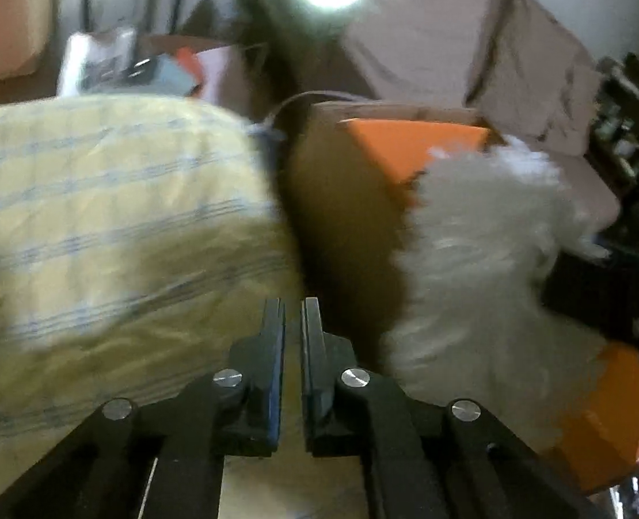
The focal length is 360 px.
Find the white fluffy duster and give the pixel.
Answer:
(484, 262)

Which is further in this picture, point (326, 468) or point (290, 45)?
point (290, 45)

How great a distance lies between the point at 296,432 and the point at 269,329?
0.093 meters

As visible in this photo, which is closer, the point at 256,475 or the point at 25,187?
the point at 256,475

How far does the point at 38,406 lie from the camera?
4.71 inches

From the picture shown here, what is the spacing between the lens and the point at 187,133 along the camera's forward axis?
0.246 metres

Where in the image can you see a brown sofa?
(498,37)

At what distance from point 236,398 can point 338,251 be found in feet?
0.589

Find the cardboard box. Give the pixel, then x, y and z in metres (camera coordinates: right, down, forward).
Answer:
(341, 205), at (0.015, -0.036, 0.235)

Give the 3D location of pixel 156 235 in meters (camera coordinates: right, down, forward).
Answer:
(-0.096, -0.013, 0.195)

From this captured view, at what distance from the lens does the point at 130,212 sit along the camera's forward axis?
195 millimetres

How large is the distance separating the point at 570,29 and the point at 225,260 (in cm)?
217.5

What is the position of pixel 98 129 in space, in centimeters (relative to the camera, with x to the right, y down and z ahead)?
(-16.5, -9.4, 21.5)

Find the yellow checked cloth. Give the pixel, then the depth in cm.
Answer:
(65, 216), 17.4 cm

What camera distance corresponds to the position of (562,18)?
118.8cm

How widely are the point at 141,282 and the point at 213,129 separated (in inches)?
5.66

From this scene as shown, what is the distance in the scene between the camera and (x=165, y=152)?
22.9 centimetres

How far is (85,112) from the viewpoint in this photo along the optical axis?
0.713ft

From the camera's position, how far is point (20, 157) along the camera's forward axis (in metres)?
0.176

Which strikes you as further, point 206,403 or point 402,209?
point 402,209

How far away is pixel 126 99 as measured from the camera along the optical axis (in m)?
0.241
